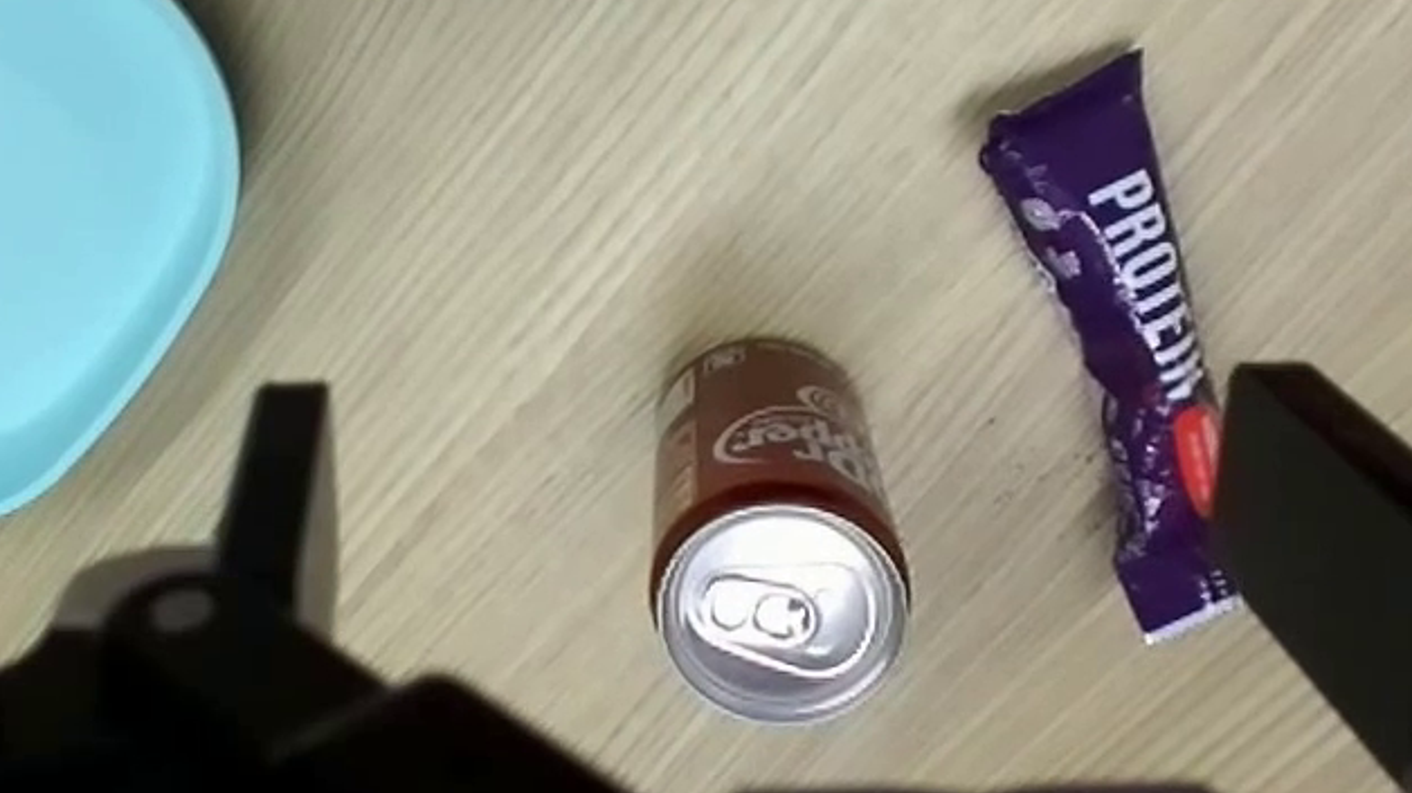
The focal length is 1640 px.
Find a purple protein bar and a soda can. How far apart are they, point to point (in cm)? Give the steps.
Purple protein bar: pixel (1069, 151), depth: about 40.2 cm
Soda can: pixel (779, 555), depth: about 35.5 cm
Difference across the image: about 12.1 cm
Depth difference = 40.2 - 35.5 = 4.7 cm
Total distance = sqrt(difference across the image^2 + depth difference^2) = sqrt(12.1^2 + 4.7^2) = 13.0 cm
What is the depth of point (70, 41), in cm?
44.3
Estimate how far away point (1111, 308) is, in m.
0.408
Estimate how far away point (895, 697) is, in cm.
47.4
